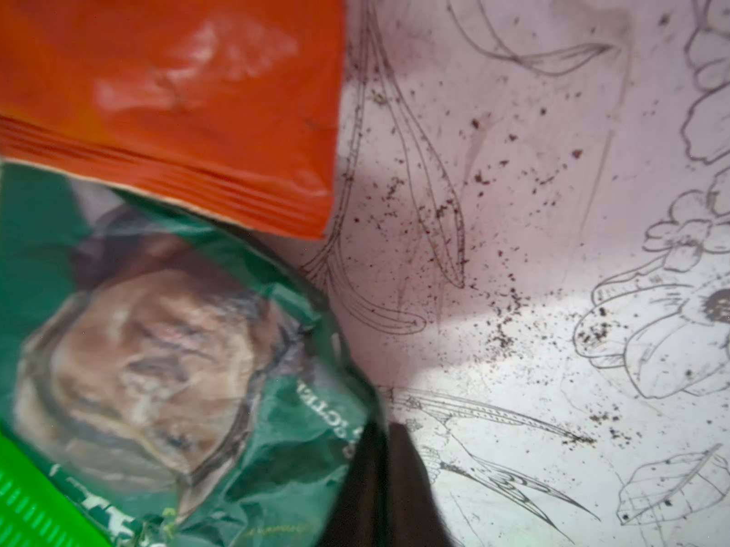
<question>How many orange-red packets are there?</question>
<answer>There is one orange-red packet.</answer>
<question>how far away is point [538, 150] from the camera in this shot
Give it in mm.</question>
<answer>Approximately 84 mm</answer>
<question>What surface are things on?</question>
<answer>A whitish surface with line-drawn flowers and leaves</answer>
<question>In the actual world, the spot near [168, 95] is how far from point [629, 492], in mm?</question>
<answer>Approximately 216 mm</answer>
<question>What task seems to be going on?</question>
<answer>It looks like packets are being handled or cleared from a surface with dark crumbs scattered on it.</answer>
